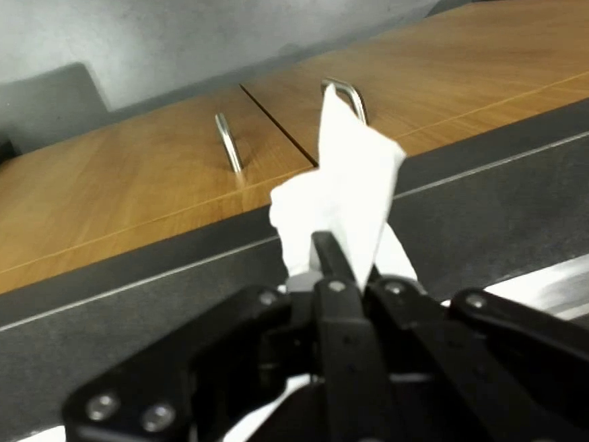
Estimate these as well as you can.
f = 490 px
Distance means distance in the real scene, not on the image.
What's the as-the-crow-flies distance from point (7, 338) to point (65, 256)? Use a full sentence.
Going straight from point (7, 338) to point (65, 256) covers 145 mm.
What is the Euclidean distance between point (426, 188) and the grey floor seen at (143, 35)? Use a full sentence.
The grey floor seen at (143, 35) lies at a distance from point (426, 188) of about 873 mm.
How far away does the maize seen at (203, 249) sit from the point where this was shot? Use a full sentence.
I'd need a view that shows the maize, and this one doesn't.
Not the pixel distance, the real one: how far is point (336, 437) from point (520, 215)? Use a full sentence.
The distance separating point (336, 437) and point (520, 215) is roughly 182 mm.
